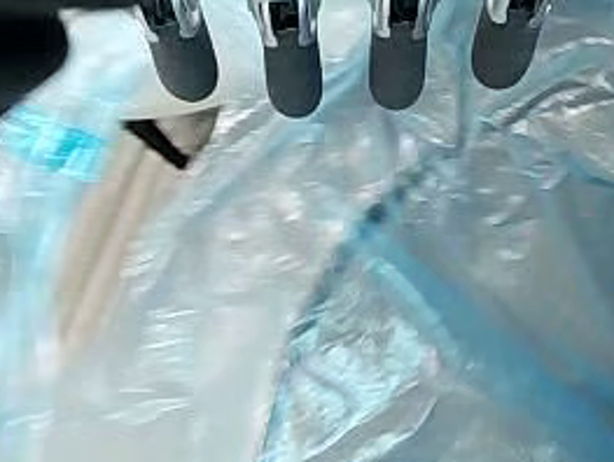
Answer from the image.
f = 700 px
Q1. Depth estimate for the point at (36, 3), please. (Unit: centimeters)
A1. 6.9

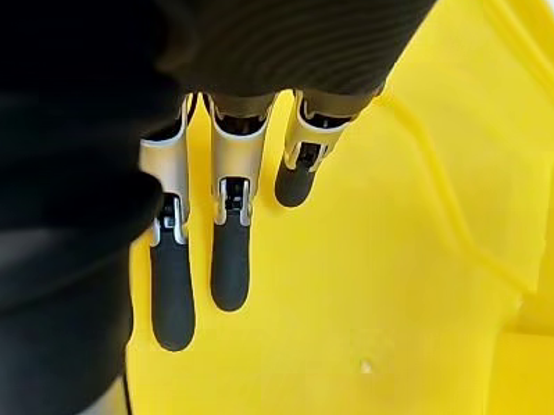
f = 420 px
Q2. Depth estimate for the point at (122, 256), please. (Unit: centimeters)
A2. 5.7

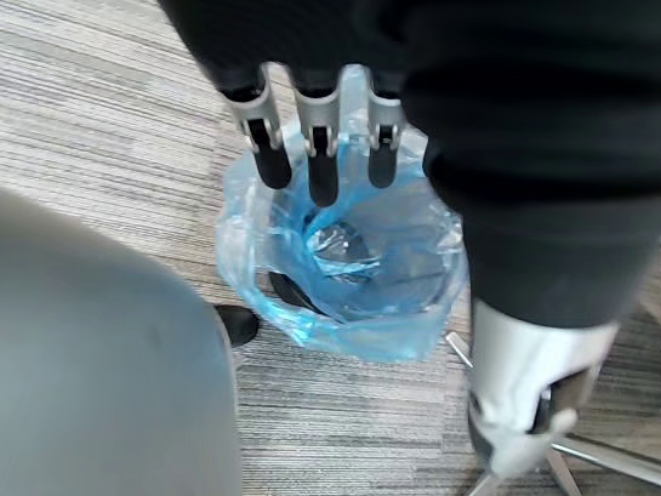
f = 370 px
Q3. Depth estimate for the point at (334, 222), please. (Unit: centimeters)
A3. 59.8

